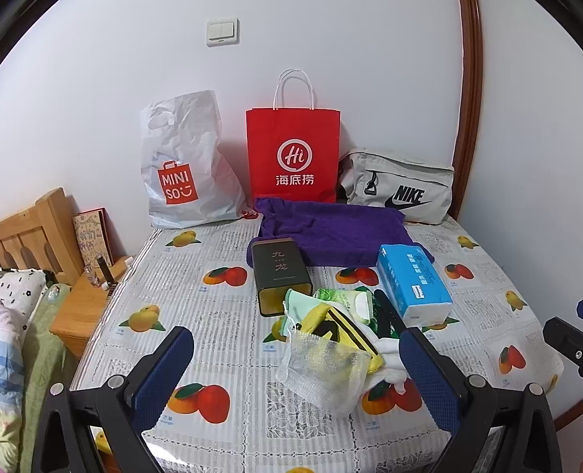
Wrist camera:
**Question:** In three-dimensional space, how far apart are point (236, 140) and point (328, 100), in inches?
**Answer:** The distance is about 11.5 inches.

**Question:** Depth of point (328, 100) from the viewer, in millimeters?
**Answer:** Somewhere near 630 millimeters.

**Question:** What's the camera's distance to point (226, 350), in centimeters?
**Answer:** About 30.8 centimeters from the camera.

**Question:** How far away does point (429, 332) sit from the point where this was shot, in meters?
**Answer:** About 0.329 meters from the camera.

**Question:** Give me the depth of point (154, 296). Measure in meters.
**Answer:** 0.392 meters from the camera.

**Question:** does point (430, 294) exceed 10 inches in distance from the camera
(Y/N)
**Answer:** Y.

